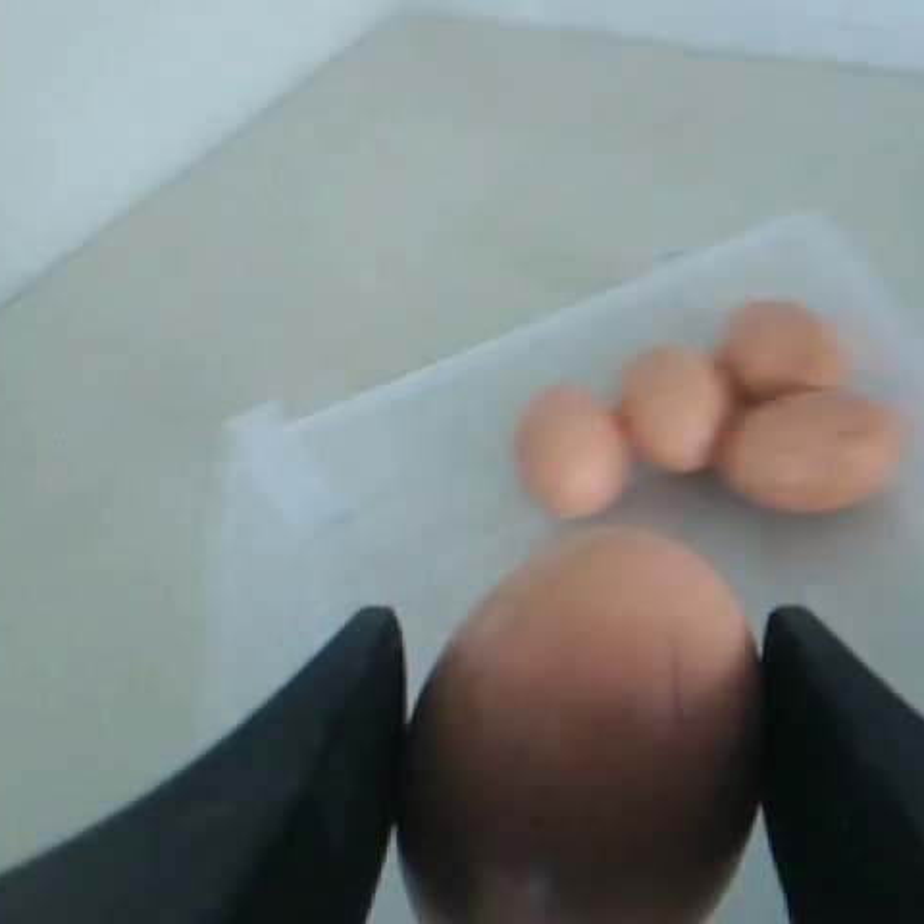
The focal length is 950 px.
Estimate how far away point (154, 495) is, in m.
0.490
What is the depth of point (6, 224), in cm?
67.5
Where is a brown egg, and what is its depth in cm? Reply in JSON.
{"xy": [580, 774], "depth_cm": 9.4}
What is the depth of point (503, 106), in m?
0.655
